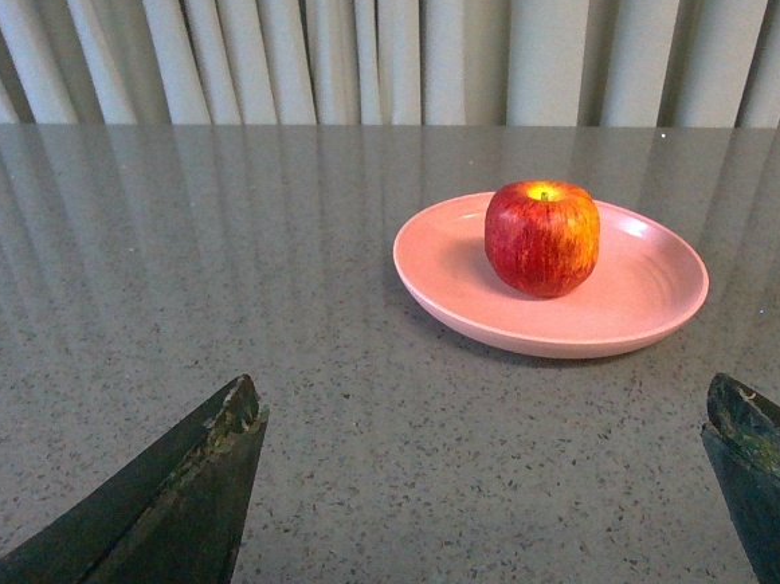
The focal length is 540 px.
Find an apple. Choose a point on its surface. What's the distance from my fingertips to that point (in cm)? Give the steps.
Where the fingertips would meet: pixel (472, 382), depth ≈ 10.2 cm
Apple: pixel (540, 235), depth ≈ 29.6 cm
Forward = object depth - fingertip depth = 29.6 - 10.2 = 19.4 cm
Right of the fingertips ≈ 5.5 cm
Down from the fingertips ≈ -4.0 cm
Distance = sqrt(forward^2 + right^2 + down^2) = sqrt(19.4^2 + 5.5^2 + (-4.0)^2) = 20.6 cm
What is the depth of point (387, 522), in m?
0.203
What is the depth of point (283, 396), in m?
0.262
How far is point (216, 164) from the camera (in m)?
0.572
